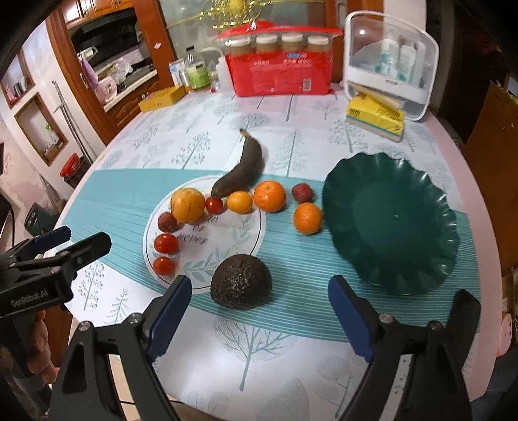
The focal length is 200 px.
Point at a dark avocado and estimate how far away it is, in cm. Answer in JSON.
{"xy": [241, 281], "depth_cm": 18.3}
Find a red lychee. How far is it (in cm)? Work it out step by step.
Location: (302, 192)
Edges: (292, 194), (313, 191)
Span in the image = √((313 − 292)² + (194 − 191)²) = 21 px
Actual span ≈ 3.0 cm
Depth = focal length × actual span ÷ span in the image = 200 × 3.0 ÷ 21 = 28.6 cm
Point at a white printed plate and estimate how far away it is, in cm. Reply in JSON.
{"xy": [226, 239], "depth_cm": 26.9}
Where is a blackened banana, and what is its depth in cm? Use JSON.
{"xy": [243, 168], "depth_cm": 29.2}
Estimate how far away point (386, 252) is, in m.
0.22
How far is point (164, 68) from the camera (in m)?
0.59
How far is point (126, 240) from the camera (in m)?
0.29
